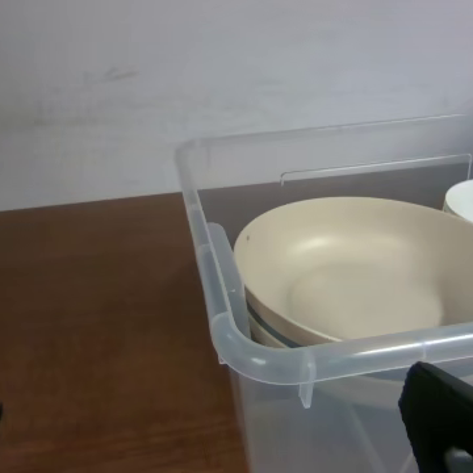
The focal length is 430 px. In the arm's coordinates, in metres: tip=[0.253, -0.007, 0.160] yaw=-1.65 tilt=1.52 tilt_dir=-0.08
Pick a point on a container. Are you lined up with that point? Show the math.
Container: at (373, 348)
Spot straight below the gripper: below the image
Gap right in the image ≈ 0.070 m
Gap up in the image ≈ 0.069 m
Image right, in the arm's axes = (cos(yaw), sin(yaw)) = (cos(-1.65), sin(-1.65)) = (-0.079, -0.997)
Image up, in the arm's axes = (-sin(yaw), cos(yaw)) = (0.997, -0.079)
Move = gap right * image right + gap up * image up = 0.070 * (-0.079, -0.997) + 0.069 * (0.997, -0.079) = (0.063, -0.075) m
Target = tip + move = (0.253, -0.007) + (0.063, -0.075) = (0.316, -0.082) m
Length of the move = sqrt(0.063^2 + (-0.075)^2) = 0.098 m
Lined up (within 0.02 m)? 0.098 >= 0.02, so no
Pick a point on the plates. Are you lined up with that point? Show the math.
Plates: at (386, 270)
Spot straight below the gripper: below the image
Gap right in the image ≈ 0.152 m
Gap up in the image ≈ 0.245 m
Image right, in the arm's axes = (cos(yaw), sin(yaw)) = (cos(-1.65), sin(-1.65)) = (-0.079, -0.997)
Image up, in the arm's axes = (-sin(yaw), cos(yaw)) = (0.997, -0.079)
Move = gap right * image right + gap up * image up = 0.152 * (-0.079, -0.997) + 0.245 * (0.997, -0.079) = (0.232, -0.171) m
Target = tip + move = (0.253, -0.007) + (0.232, -0.171) = (0.485, -0.178) m
Length of the move = sqrt(0.232^2 + (-0.171)^2) = 0.288 m
Lined up (within 0.02 m)? 0.288 >= 0.02, so no
